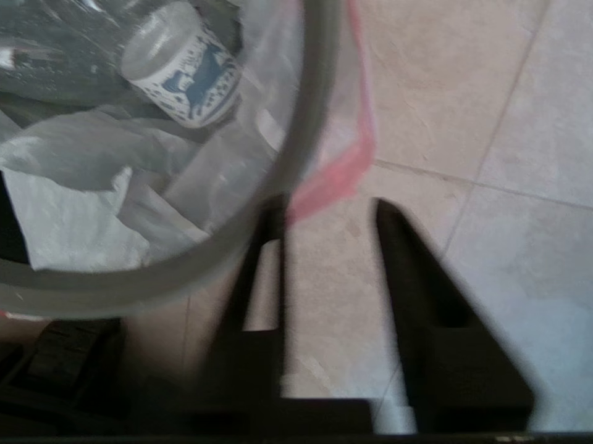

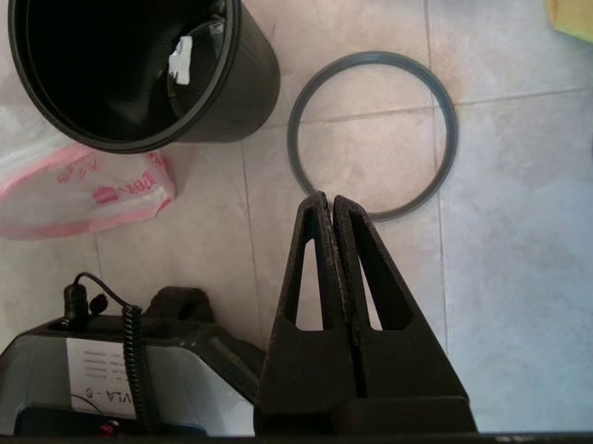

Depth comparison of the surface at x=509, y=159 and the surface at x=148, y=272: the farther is the surface at x=148, y=272.
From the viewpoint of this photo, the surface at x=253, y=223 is 66.6 centimetres away.
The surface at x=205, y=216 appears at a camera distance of 68.3 centimetres.
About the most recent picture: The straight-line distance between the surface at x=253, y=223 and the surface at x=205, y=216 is 8.6 centimetres.
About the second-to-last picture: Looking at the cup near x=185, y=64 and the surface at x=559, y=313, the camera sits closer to the cup near x=185, y=64.
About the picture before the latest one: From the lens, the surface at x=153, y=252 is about 20.0 centimetres away.
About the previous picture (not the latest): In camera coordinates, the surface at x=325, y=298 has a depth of 52.0 centimetres.
